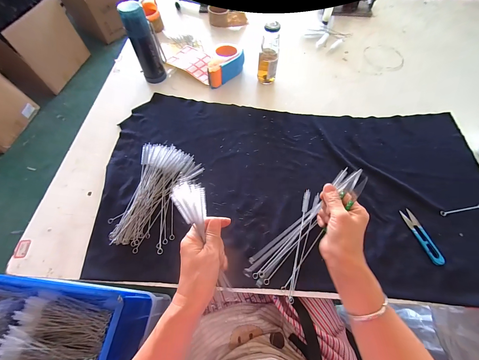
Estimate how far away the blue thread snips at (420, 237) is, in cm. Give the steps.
Edges: (405, 209), (443, 265)
True size ≈ 15.2 cm
Apparent size = √((443 − 405)² + (265 − 209)²) = 68 px
Focal length ≈ 220 px
Depth = focal length × true size / apparent size = 220 × 15.2 / 68 = 49.2 cm
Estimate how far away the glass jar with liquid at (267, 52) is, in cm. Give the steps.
Edges: (273, 21), (265, 84)
True size ≈ 19.5 cm
Apparent size = √((273 − 265)² + (84 − 21)²) = 64 px
Depth = focal length × true size / apparent size = 220 × 19.5 / 64 = 67.0 cm
